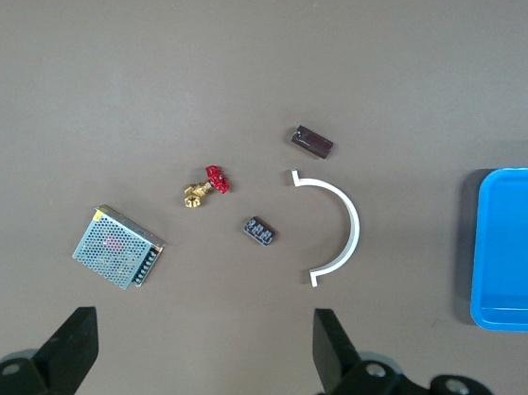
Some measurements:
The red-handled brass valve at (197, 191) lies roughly 0.444 meters from the fingertips.
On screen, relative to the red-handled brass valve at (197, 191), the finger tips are lower.
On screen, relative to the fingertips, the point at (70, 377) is lower.
